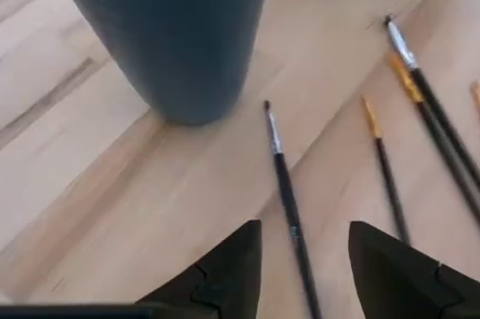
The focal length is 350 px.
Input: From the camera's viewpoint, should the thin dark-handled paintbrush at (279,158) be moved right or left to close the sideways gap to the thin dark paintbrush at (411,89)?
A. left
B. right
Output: B. right
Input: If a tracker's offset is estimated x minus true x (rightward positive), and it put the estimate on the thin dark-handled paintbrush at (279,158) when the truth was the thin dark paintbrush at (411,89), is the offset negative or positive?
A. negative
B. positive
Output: A. negative
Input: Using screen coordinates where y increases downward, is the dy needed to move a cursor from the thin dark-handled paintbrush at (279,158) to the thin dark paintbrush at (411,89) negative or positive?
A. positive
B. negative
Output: B. negative
